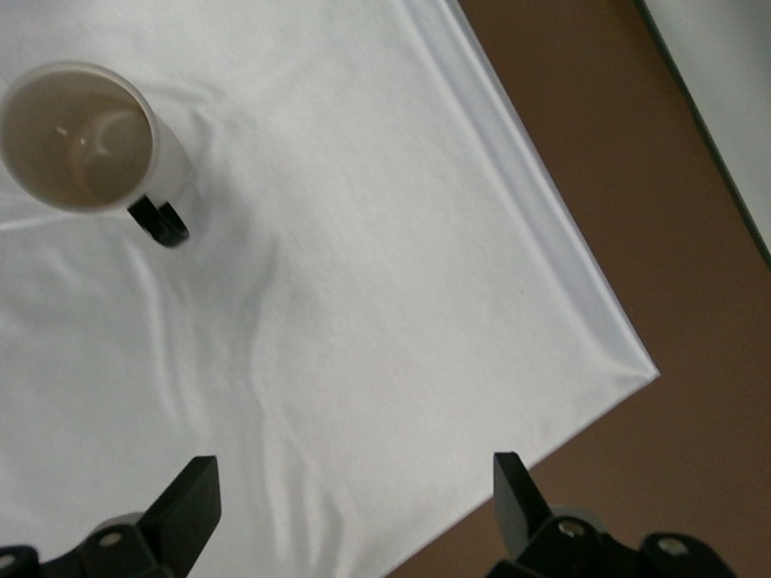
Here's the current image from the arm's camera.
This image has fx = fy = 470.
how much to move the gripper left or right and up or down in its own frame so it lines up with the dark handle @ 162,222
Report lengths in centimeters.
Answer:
Left 14.5 cm, up 8.9 cm
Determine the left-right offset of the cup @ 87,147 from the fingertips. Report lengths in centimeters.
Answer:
Left 22.5 cm
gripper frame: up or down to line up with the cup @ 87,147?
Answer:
Up
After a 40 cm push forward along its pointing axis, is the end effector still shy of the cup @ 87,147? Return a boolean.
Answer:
False
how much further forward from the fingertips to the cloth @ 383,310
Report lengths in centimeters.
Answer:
25.9 cm
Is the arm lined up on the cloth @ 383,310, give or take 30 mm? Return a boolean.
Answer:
True
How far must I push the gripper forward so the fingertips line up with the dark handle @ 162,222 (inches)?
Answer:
6.8 in
